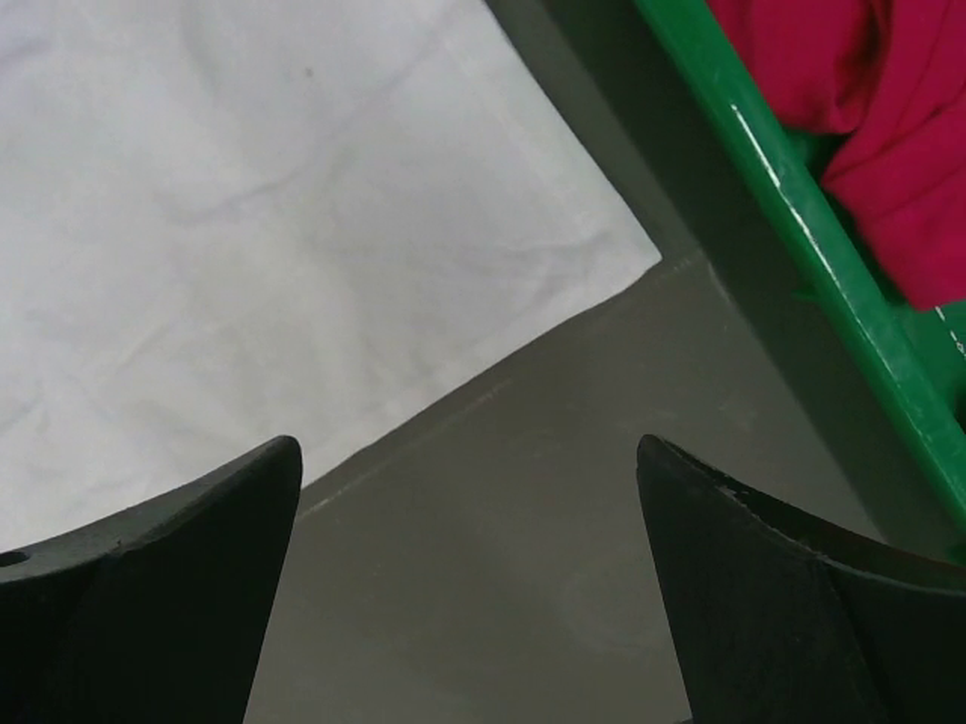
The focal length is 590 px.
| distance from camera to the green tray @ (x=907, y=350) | 0.164 metres. |
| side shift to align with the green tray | 0.123 metres to the right. |
